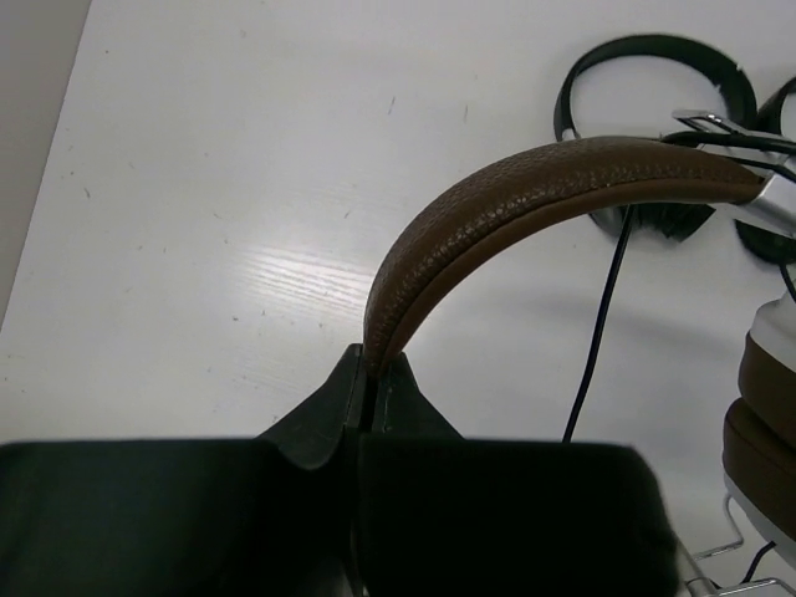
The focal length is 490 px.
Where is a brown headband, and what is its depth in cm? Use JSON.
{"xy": [540, 187], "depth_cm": 10.5}
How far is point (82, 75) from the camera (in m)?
0.449
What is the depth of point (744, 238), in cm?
38.4
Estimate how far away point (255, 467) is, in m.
0.038
